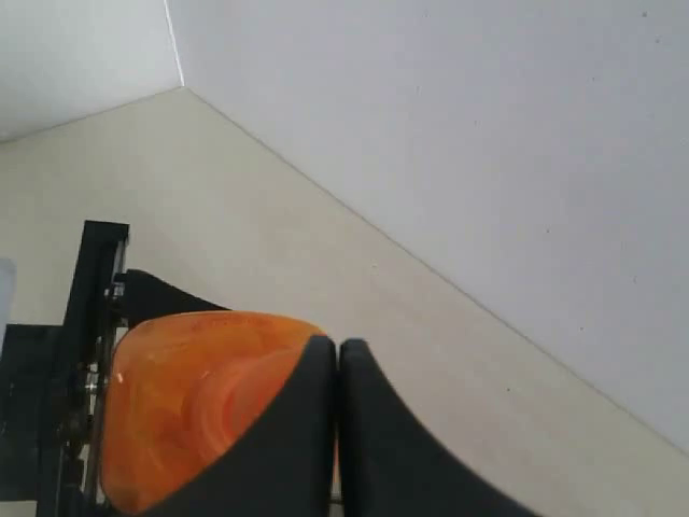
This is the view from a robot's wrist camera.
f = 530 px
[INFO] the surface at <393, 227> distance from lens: 22.1 inches
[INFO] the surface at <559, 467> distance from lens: 14.4 inches
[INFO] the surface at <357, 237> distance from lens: 22.2 inches
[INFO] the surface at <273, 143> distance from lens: 27.6 inches
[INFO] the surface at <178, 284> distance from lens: 20.3 inches
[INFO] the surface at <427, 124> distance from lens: 17.8 inches
